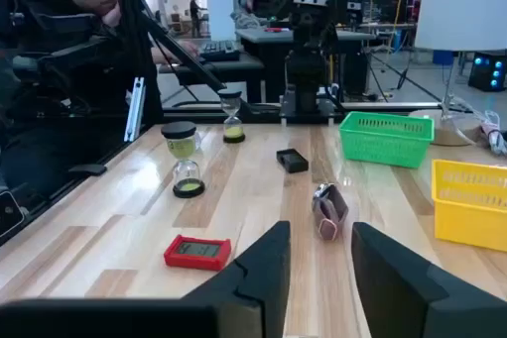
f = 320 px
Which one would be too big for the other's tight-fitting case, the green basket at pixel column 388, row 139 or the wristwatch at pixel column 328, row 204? the green basket
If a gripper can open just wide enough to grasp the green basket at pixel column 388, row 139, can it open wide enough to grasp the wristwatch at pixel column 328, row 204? yes
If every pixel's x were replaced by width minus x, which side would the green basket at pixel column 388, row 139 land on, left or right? left
